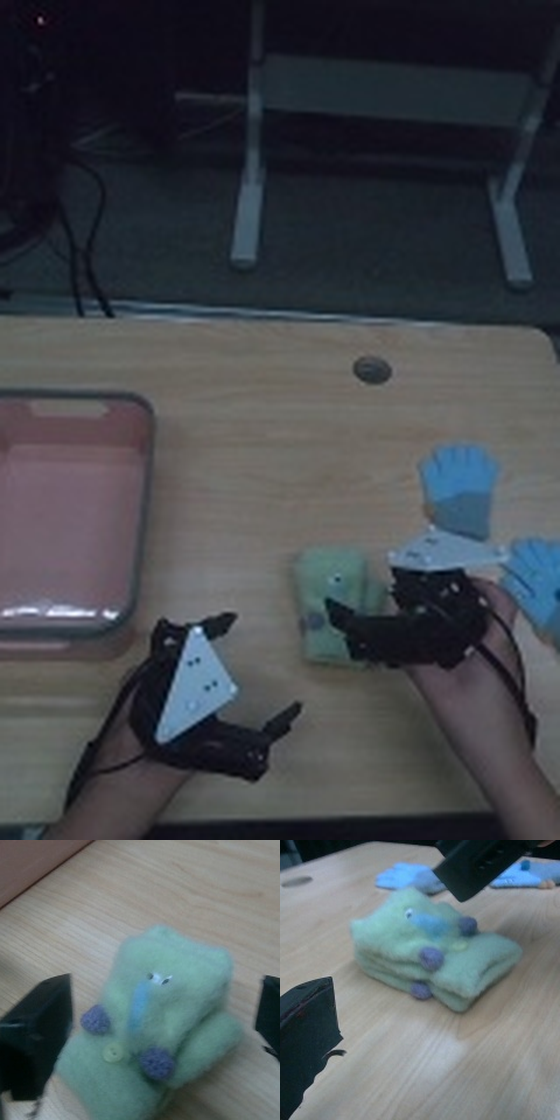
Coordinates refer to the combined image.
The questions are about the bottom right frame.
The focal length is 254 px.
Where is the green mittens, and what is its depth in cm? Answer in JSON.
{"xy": [438, 950], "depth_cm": 16.4}
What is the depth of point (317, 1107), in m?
0.130
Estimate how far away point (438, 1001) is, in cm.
18.2
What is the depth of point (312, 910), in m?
0.322
